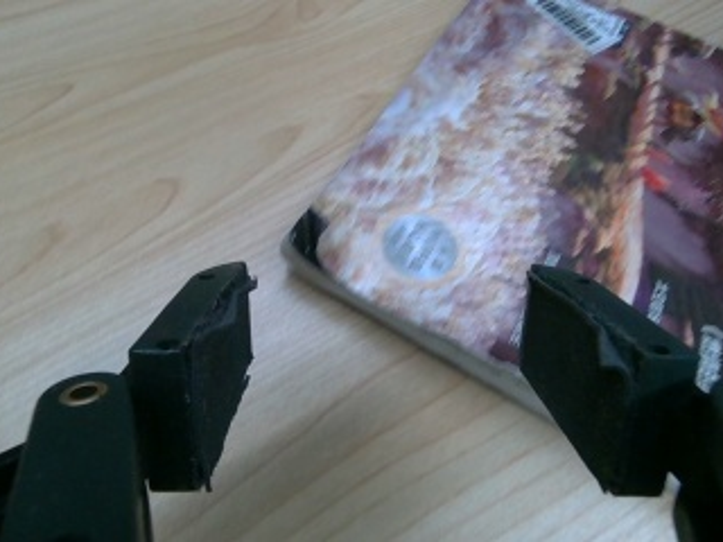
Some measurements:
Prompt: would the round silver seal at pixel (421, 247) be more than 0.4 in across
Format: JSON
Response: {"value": true}

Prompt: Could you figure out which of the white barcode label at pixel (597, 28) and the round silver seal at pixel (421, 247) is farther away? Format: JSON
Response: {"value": "white barcode label"}

